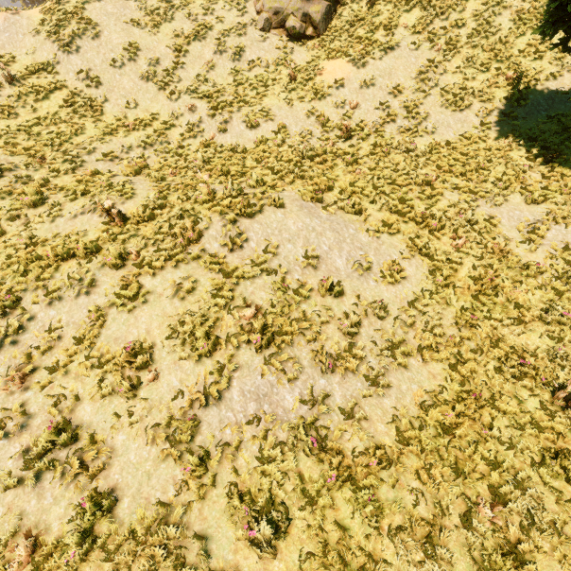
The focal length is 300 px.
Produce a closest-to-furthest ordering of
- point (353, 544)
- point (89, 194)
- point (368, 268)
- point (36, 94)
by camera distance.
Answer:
point (353, 544) → point (368, 268) → point (89, 194) → point (36, 94)

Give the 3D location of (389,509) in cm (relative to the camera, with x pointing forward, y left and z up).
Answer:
(515, -181, -388)

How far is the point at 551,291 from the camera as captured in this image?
8.31m

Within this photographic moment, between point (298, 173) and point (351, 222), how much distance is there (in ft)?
8.89

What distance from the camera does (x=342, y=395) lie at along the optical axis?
6.42 meters

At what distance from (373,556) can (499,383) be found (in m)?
4.67

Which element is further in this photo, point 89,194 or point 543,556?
point 89,194

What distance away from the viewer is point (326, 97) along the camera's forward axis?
13.8 metres

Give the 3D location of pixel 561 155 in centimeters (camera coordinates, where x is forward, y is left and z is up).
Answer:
(1144, -1042, 490)

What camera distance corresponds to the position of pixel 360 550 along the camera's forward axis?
4673 millimetres

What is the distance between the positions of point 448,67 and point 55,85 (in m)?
17.6

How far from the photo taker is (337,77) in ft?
46.0

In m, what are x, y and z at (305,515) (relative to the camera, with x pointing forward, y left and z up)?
(4.93, -0.34, -3.82)

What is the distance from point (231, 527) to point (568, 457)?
6364 millimetres

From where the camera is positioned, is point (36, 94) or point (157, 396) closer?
point (157, 396)

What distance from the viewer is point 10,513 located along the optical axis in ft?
16.0

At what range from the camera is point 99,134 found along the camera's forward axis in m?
12.6

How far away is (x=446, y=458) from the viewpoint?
578 cm

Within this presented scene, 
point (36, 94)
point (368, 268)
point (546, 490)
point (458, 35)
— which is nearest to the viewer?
point (546, 490)

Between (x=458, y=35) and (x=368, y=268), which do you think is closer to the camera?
(x=368, y=268)

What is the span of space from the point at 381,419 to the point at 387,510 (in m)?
1.60

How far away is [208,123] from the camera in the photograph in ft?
44.1

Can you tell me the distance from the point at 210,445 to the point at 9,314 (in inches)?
226
